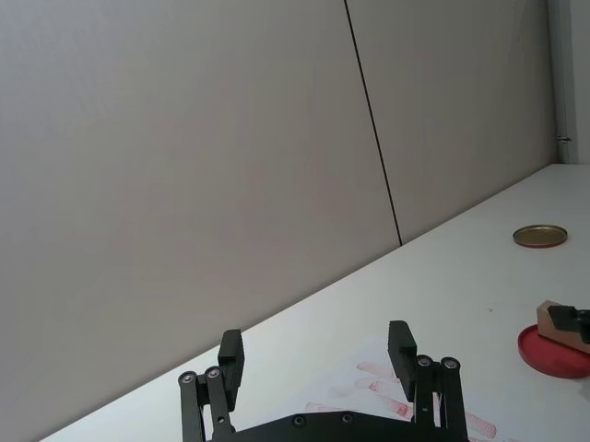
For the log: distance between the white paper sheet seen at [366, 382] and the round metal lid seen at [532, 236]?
About 354 millimeters.

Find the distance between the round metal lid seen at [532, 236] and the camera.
About 528 millimeters from the camera.

